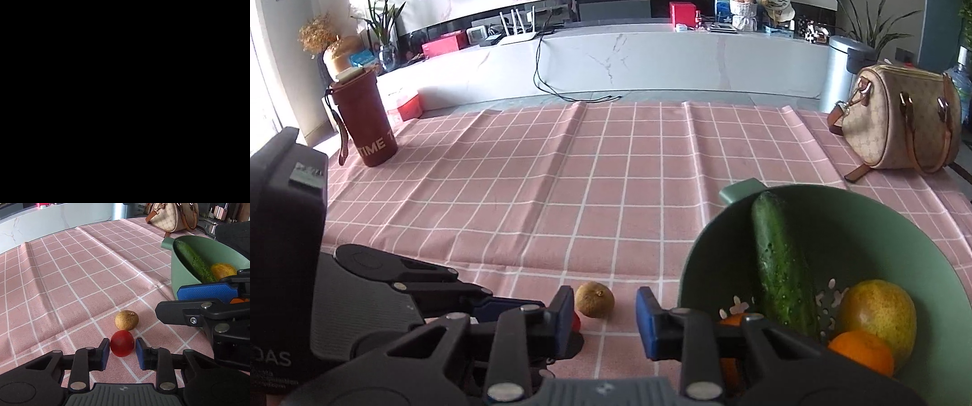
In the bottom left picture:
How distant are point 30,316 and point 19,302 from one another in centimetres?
4.4

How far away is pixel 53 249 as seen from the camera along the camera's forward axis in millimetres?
313

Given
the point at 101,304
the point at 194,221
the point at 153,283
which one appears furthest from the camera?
the point at 194,221

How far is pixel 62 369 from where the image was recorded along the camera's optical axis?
8.4 cm

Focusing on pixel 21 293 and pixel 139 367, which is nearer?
pixel 139 367

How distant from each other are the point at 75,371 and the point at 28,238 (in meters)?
1.588

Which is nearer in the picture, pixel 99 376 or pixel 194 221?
pixel 99 376

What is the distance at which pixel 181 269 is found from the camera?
15.9 cm

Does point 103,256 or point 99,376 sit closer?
point 99,376

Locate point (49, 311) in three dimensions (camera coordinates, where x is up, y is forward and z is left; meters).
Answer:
(-0.010, 0.193, 0.105)

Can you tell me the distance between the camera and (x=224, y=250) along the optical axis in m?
0.240

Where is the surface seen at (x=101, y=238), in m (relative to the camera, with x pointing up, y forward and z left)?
(0.170, 0.361, 0.059)

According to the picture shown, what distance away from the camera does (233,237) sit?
16.01 inches

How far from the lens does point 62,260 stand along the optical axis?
281 mm

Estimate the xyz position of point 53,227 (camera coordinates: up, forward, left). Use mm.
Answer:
(786, 1276, 726)

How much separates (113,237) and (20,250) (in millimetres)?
250

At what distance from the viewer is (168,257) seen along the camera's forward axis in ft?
1.061

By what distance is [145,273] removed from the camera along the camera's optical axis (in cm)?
26.2

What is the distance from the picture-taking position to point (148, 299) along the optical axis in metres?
0.223

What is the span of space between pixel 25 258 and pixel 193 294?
339 mm

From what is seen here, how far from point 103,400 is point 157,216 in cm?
50.6

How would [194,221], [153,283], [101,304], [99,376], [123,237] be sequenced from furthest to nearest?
1. [194,221]
2. [123,237]
3. [153,283]
4. [101,304]
5. [99,376]

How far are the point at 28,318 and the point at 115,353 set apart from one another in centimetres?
13.1
